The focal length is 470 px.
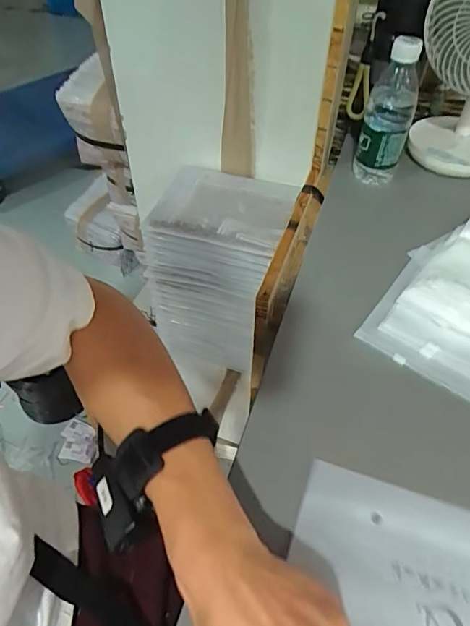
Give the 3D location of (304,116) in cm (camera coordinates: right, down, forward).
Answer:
(10.3, -29.0, 69.2)

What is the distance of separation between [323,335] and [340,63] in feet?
1.09

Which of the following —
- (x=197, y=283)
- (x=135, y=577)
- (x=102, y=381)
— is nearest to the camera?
(x=102, y=381)

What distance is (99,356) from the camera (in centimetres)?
35.4

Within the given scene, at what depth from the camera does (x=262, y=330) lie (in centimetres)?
55.0

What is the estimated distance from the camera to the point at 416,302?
19.49 inches

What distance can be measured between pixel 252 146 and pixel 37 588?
64.9 centimetres

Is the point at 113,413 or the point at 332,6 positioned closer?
the point at 113,413

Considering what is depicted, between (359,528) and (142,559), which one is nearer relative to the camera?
(359,528)

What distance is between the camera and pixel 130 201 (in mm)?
1199

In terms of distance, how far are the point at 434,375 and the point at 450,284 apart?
114mm

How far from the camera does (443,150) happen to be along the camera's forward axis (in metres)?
0.65

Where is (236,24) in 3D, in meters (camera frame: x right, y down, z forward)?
(0.001, -0.376, 0.610)

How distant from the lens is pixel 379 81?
60.5 cm

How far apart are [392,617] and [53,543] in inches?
11.99

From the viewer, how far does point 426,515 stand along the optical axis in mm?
369

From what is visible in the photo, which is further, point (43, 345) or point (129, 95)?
point (129, 95)

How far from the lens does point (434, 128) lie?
0.70 metres

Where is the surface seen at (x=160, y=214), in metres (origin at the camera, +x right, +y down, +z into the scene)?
(-0.115, -0.154, 0.730)

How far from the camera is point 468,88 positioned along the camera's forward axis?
61.0 centimetres

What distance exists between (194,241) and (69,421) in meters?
0.68

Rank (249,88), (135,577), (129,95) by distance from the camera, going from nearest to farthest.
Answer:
(135,577)
(249,88)
(129,95)

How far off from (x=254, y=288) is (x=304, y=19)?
353mm
